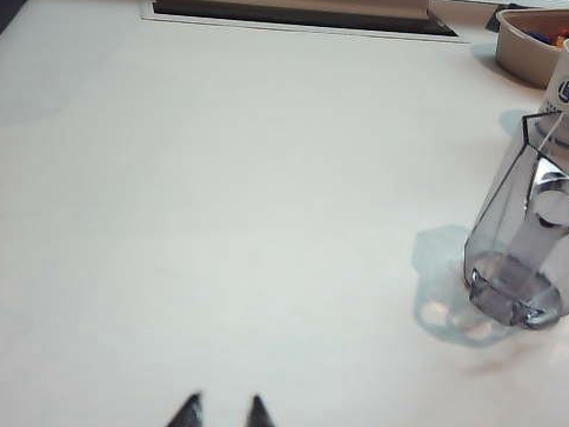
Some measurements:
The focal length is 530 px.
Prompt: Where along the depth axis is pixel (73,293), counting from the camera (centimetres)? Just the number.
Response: 27.6

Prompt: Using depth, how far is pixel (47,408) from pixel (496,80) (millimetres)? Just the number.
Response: 538

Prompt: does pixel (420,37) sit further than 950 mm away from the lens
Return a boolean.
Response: False

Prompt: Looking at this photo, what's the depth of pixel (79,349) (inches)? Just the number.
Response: 9.9

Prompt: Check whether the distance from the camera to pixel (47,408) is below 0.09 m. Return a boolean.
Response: False

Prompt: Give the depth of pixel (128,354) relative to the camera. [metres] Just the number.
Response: 0.255

